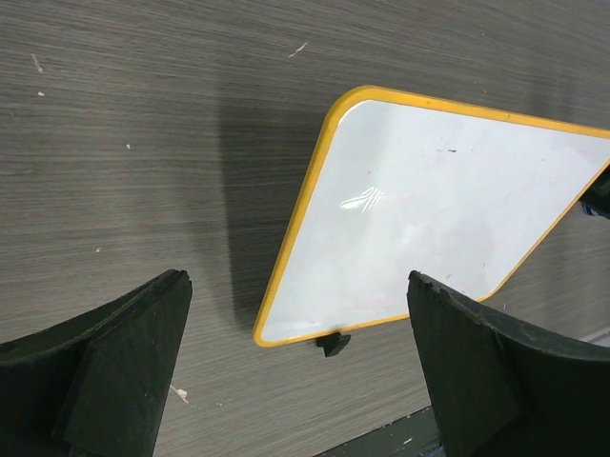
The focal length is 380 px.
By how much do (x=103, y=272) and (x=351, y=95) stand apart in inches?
7.76

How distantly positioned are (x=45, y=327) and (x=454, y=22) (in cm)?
46.8

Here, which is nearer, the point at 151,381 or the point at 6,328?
the point at 151,381

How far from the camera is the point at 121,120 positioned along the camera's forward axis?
0.814ft

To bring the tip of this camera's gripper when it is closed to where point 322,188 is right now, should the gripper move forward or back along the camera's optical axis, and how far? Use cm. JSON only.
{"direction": "forward", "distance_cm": 5.8}

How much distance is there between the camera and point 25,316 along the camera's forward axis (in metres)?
0.230

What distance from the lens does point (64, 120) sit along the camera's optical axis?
0.231m

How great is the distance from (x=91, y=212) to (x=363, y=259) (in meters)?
0.188

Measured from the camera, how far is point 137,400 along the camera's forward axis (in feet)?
0.330

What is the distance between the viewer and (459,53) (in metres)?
0.413

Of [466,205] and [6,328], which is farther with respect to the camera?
[466,205]

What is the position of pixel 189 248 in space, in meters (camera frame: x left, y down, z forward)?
(0.087, 0.014, 0.279)

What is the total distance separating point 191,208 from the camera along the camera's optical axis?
0.277 m

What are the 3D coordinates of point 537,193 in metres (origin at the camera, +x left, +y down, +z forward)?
(-0.195, -0.031, 0.312)

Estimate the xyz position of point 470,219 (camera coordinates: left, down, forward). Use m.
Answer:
(-0.130, -0.009, 0.295)

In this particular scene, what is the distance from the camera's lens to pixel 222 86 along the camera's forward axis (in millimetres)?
281

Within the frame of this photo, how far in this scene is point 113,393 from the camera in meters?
0.088

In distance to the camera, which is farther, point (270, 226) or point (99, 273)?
point (270, 226)

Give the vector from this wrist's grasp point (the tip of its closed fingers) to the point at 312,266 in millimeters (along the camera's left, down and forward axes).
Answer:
(-8, 6, 103)

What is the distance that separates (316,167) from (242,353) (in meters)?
0.185

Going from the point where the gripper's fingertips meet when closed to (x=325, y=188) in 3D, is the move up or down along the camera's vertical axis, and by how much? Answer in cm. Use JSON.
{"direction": "up", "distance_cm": 4.2}

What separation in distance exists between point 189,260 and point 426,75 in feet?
0.993

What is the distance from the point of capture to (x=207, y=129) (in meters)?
0.278

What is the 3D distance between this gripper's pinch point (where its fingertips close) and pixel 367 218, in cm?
10.5

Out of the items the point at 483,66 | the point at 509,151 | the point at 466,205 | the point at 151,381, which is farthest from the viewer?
the point at 483,66

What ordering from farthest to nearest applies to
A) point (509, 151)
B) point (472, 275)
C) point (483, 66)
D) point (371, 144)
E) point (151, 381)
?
point (483, 66) > point (472, 275) > point (509, 151) > point (371, 144) > point (151, 381)

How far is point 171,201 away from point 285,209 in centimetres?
9.3
